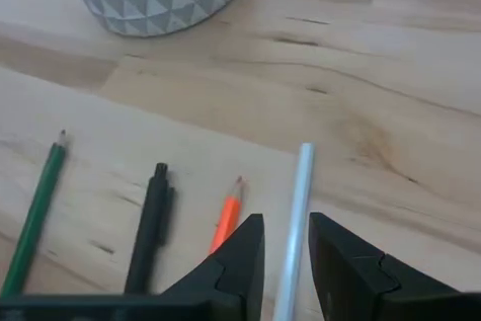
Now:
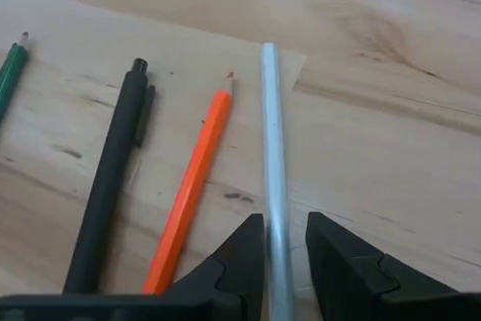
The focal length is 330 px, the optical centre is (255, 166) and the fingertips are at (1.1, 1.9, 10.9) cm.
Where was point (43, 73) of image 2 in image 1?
[78, 169]
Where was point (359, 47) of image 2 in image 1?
[350, 151]
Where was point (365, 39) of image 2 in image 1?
[355, 144]
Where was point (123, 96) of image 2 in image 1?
[148, 200]
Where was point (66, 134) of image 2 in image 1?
[99, 230]
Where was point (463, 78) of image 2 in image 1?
[440, 185]
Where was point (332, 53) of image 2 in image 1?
[327, 157]
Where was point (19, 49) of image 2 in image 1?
[59, 148]
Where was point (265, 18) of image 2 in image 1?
[270, 122]
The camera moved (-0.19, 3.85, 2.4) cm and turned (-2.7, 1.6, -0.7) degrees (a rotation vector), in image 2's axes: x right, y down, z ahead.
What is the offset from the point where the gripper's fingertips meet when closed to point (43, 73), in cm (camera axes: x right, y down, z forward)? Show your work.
Match in image 1: (78, 169)
Lens distortion: small
With the camera's turn undone = (78, 169) rotated by (2.7, -1.6, 0.7) degrees = (66, 151)
Parallax in y = 151 - 73 = 78 px
Pixels from centre = 151 - 166 = -15 px
Depth = (focal length * move down - pixels from centre * move ahead) / parallax = (330 * 3.85 - (-15) * 2.4) / 78 = (1270.5 - (-36)) / 78 = 1306.5 / 78 = 16.8 cm
Right of the camera = (x - centre x) * depth / focal length = (43 - 255) * 16.8 / 330 = -10.8 cm
Down from the camera = (y - centre y) * depth / focal length = (73 - 166) * 16.8 / 330 = -4.7 cm
From the fingertips = (right, down, depth) - fingertips = (-10.8, -4.7, 16.8) - (1.1, 1.9, 10.9) = (-11.9, -6.6, 5.9) cm
Is that point where the fingertips would close? no
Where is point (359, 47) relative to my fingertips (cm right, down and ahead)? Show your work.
Match in image 1: (350, 151)
Lens distortion: small
With the camera's turn undone = (350, 151) rotated by (2.7, -1.6, 0.7) degrees = (341, 137)
Parallax in y = 137 - 47 = 90 px
Pixels from centre = 137 - 166 = -29 px
Depth = (focal length * move down - pixels from centre * move ahead) / parallax = (330 * 3.85 - (-29) * 2.4) / 90 = (1270.5 - (-69.6)) / 90 = 1340.1 / 90 = 14.9 cm
Right of the camera = (x - centre x) * depth / focal length = (359 - 255) * 14.9 / 330 = 4.7 cm
Down from the camera = (y - centre y) * depth / focal length = (47 - 166) * 14.9 / 330 = -5.4 cm
From the fingertips = (right, down, depth) - fingertips = (4.7, -5.4, 14.9) - (1.1, 1.9, 10.9) = (3.6, -7.3, 4.0) cm
Is that point where the fingertips would close? no
